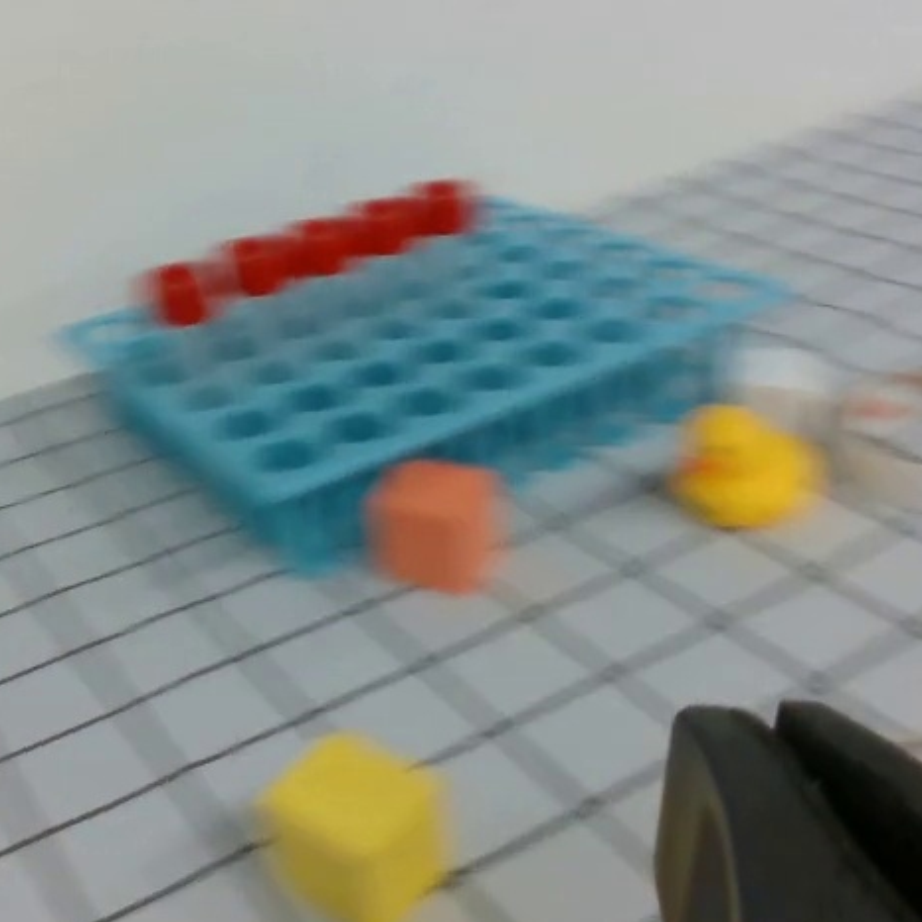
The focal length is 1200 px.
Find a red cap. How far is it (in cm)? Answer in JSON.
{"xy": [179, 295], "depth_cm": 48.8}
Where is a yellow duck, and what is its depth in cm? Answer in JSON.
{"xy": [744, 473], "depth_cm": 46.2}
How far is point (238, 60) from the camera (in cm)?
63.0
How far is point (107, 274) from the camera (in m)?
0.633
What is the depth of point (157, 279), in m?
0.498
